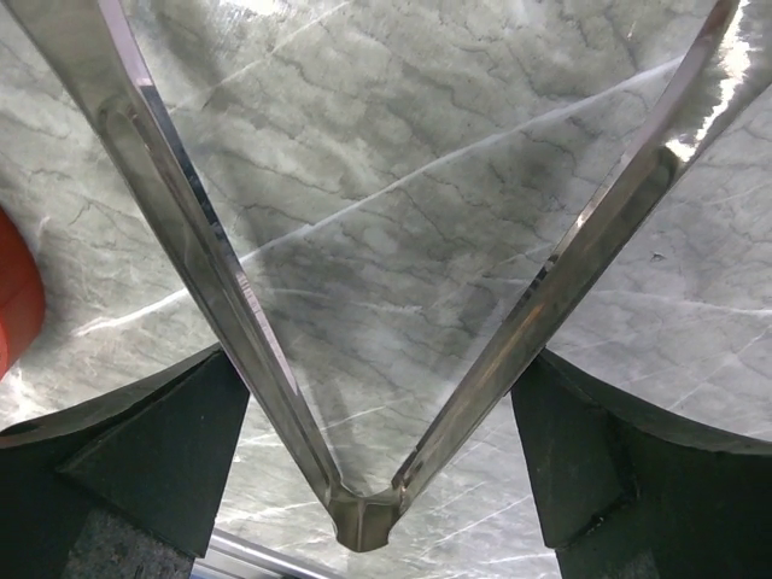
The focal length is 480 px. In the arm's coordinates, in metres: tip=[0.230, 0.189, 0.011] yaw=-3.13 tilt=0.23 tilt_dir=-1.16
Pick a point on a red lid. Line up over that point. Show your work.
Red lid: at (22, 302)
Where the gripper would land: (379, 338)
Gap right in the picture ≈ -0.106 m
Gap up in the picture ≈ 0.017 m
Picture right, in the arm's axes = (cos(yaw), sin(yaw)) = (cos(-3.13), sin(-3.13)) = (-1.000, -0.012)
Picture up, in the arm's axes = (-sin(yaw), cos(yaw)) = (0.012, -1.000)
Move = gap right × picture right + gap up × picture up = -0.106 × (-1.000, -0.012) + 0.017 × (0.012, -1.000) = (0.106, -0.016) m
Goal = tip + move = (0.230, 0.189) + (0.106, -0.016) = (0.336, 0.173) m
Length of the move = √(0.106² + (-0.016)²) = 0.107 m
Lined up already (within 0.02 m)? 0.107 ≥ 0.02, so no
